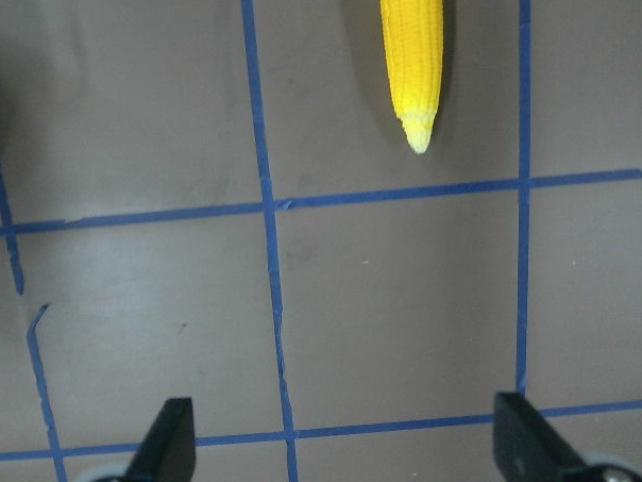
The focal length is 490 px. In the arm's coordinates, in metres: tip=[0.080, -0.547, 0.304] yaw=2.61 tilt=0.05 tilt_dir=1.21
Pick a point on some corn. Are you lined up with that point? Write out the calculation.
Corn: pixel (411, 3)
Where the gripper would land: (316, 240)
Error right in the image: about 0.076 m
Error up in the image: about 0.193 m
Image right, in the arm's axes = (cos(yaw), sin(yaw)) = (cos(2.61), sin(2.61)) = (-0.862, 0.507)
Image up, in the arm's axes = (-sin(yaw), cos(yaw)) = (-0.507, -0.862)
Move = error right * image right + error up * image up = 0.076 * (-0.862, 0.507) + 0.193 * (-0.507, -0.862) = (-0.163, -0.128) m
New position = tip + move = (0.080, -0.547) + (-0.163, -0.128) = (-0.083, -0.675) m
Distance to move = sqrt((-0.163)^2 + (-0.128)^2) = 0.207 m
Lined up (within 0.02 m)? 0.207 >= 0.02, so no
